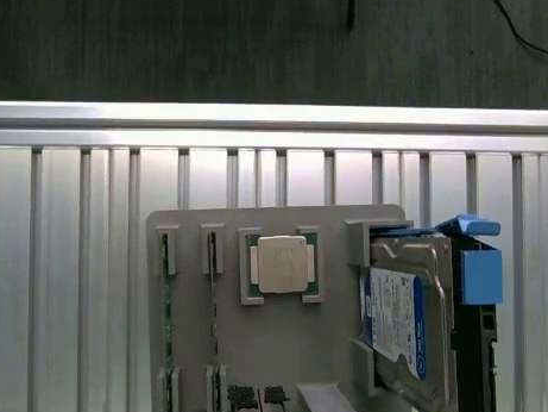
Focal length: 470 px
Which is the closer of the two, the grey holder near [259, 341] or the blue-labelled hard drive near [408, 329]?
Answer: the blue-labelled hard drive
Which is the closer of the two, the CPU near [282, 264] or the spot at [331, 82]?
Answer: the CPU near [282, 264]
Which is the closer of the two, the spot at [68, 68] or the spot at [420, 192]?
Answer: the spot at [420, 192]
